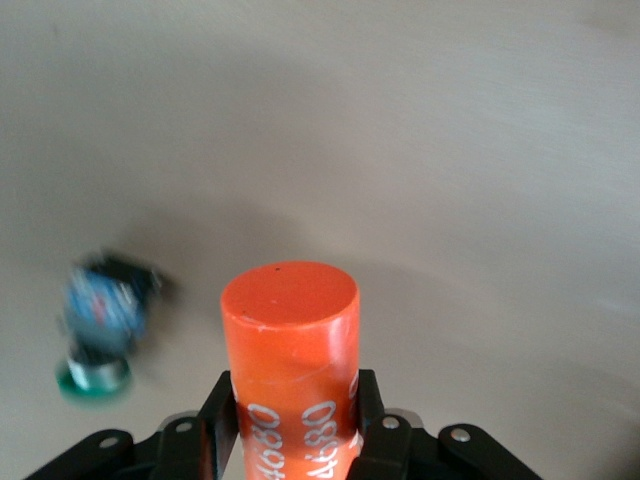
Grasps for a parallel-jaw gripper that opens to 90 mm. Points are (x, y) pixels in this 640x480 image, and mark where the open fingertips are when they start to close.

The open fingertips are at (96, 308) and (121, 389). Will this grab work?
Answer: No

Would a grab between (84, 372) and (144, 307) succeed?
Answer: No

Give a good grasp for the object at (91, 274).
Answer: [[62, 299], [170, 334]]

